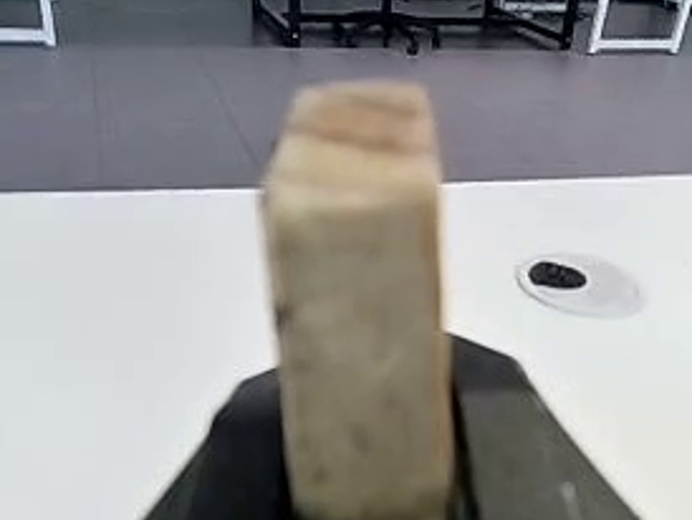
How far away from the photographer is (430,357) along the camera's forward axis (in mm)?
60

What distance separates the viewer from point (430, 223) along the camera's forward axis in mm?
59

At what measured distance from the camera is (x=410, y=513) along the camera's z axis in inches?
2.48

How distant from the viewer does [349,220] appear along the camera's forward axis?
0.192ft

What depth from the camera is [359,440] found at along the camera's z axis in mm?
61

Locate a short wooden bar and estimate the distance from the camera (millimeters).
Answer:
(357, 455), 62 millimeters
